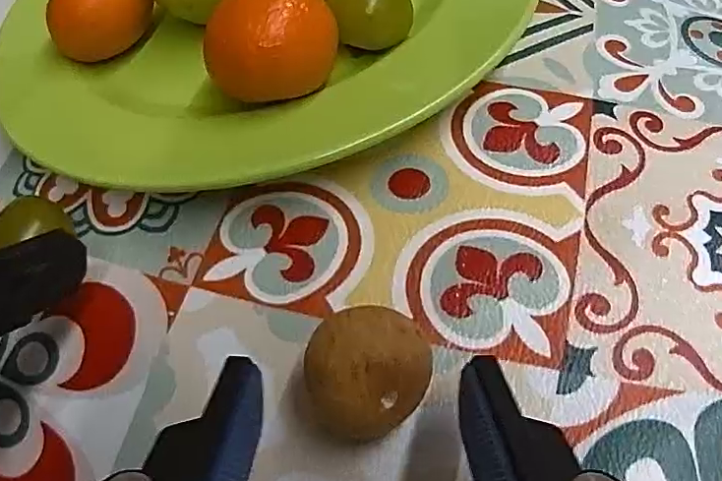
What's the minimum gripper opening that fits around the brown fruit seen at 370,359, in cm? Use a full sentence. A grasp on the brown fruit seen at 370,359 requires a jaw opening of about 2.6 cm.
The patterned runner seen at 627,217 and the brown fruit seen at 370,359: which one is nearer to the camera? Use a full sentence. When the patterned runner seen at 627,217 and the brown fruit seen at 370,359 are compared by distance to the camera, the closer is the brown fruit.
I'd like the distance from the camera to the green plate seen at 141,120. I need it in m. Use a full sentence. The range from the camera to the green plate seen at 141,120 is 0.185 m.
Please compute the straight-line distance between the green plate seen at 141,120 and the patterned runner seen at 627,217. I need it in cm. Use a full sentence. The Euclidean distance from the green plate seen at 141,120 to the patterned runner seen at 627,217 measures 15.0 cm.
